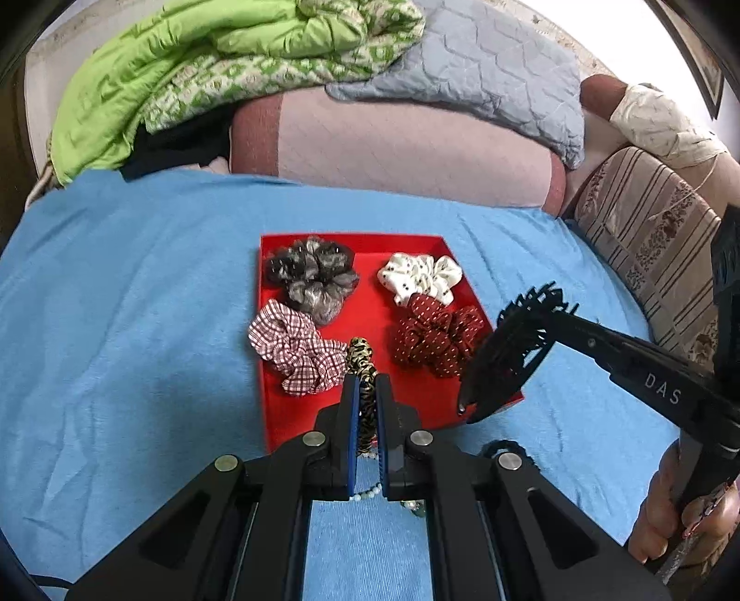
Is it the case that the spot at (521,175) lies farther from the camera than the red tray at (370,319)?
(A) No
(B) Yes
(B) Yes
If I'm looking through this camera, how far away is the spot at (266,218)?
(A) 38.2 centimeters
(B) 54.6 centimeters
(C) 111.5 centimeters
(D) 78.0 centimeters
(A) 38.2 centimeters
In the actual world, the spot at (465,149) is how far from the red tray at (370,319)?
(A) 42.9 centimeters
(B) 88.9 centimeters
(A) 42.9 centimeters
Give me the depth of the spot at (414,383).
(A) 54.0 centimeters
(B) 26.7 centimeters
(B) 26.7 centimeters
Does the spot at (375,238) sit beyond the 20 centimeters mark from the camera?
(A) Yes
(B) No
(A) Yes
